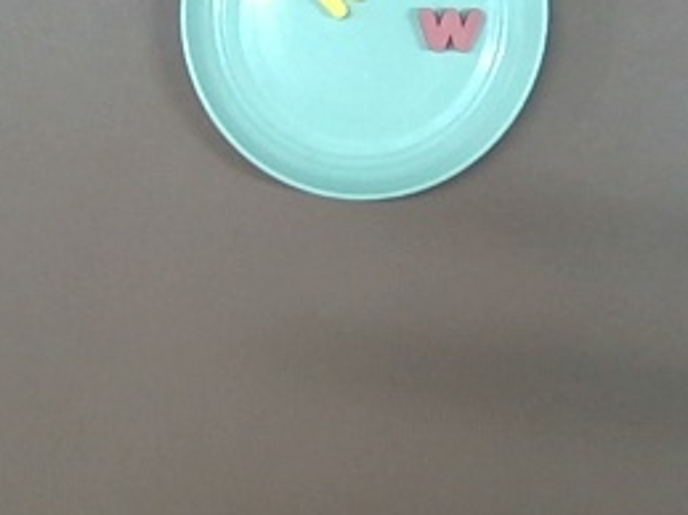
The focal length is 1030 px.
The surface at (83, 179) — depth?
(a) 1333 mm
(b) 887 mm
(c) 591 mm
(c)
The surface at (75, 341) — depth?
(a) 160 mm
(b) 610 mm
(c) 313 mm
(b)
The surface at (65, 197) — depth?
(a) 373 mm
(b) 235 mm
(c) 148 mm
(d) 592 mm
(d)
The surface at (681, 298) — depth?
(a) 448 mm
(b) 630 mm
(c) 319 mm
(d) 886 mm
(b)
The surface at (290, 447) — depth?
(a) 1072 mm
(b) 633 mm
(b)
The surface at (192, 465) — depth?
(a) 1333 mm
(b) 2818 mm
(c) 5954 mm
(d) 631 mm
(d)
